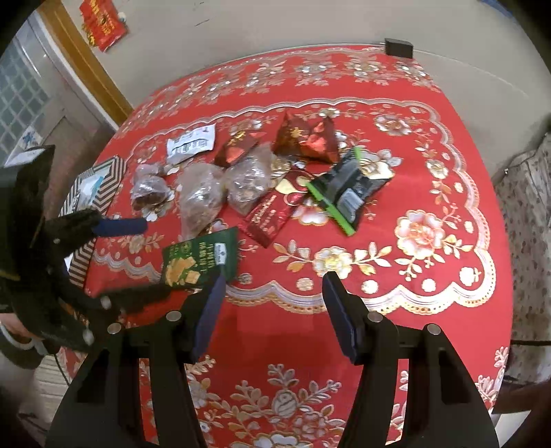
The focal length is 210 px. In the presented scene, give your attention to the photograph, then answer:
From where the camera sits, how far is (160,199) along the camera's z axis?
0.246 m

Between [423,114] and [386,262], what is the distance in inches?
8.86

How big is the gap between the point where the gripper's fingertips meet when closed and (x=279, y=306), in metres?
0.043

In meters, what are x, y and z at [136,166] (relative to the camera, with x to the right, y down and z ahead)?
(-0.255, -0.109, 0.326)

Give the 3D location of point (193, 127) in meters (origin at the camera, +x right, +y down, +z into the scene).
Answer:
(-0.140, -0.171, 0.325)

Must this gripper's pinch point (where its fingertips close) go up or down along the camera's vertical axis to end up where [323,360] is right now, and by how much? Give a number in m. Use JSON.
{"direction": "down", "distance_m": 0.064}

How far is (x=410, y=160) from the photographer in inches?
7.30

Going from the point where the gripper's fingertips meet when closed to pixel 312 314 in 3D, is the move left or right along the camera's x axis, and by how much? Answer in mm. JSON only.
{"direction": "right", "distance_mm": 30}

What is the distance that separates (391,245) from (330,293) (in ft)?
0.303

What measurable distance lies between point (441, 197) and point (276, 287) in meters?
0.180

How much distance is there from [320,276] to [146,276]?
7.47 inches

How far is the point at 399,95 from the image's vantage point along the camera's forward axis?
0.236m

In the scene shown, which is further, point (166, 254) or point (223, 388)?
point (166, 254)

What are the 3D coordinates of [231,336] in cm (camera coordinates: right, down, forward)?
(-3.4, 9.3, 15.8)

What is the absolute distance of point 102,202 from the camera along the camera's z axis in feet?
0.919

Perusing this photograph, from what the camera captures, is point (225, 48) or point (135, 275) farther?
point (225, 48)

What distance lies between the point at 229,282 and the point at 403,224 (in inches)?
6.32

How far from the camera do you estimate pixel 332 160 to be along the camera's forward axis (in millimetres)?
205

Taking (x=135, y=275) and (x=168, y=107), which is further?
(x=168, y=107)

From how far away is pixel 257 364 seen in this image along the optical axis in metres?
0.142

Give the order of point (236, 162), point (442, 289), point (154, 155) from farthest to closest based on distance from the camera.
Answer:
point (154, 155)
point (236, 162)
point (442, 289)

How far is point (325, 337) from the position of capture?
0.460 ft

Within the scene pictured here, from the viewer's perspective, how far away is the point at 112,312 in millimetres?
96

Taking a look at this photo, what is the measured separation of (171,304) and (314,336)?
139 millimetres

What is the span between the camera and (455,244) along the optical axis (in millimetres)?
136

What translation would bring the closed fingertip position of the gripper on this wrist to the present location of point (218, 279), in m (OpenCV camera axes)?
(-0.029, -0.009, -0.027)

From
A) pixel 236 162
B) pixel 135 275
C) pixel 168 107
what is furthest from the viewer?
pixel 168 107
